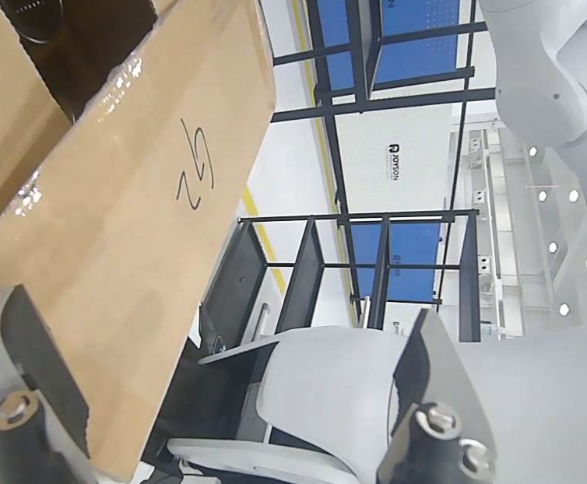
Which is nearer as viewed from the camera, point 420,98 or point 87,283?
point 87,283

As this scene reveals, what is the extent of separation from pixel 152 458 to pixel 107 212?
78.1 centimetres

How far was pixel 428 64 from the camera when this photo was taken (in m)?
2.97

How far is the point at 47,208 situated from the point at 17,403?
0.07 m

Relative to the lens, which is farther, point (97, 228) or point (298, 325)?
point (298, 325)

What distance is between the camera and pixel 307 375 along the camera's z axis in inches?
20.17

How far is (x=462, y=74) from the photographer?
2922 mm

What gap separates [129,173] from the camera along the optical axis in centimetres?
15.5

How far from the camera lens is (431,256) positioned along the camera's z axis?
377.5 centimetres

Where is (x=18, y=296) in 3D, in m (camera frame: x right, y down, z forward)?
(-0.069, 0.013, 0.083)

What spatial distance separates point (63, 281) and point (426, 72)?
3300 mm

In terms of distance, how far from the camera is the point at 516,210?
166.88 inches

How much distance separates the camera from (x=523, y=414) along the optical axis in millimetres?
375

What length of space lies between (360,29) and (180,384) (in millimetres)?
849

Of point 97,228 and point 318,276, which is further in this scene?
point 318,276

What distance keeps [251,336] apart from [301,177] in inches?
55.93

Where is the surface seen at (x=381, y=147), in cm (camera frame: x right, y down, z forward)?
(72.0, -77.2, 336.1)

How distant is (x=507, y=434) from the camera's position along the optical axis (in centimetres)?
37.1

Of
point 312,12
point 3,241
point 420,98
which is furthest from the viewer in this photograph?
point 312,12

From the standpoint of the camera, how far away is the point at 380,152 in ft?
11.13

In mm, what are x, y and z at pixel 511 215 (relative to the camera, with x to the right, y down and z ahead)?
(2250, -256, 4235)

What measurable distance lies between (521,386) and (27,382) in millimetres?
456

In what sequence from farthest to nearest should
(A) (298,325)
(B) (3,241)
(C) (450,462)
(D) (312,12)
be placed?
(D) (312,12) → (A) (298,325) → (B) (3,241) → (C) (450,462)
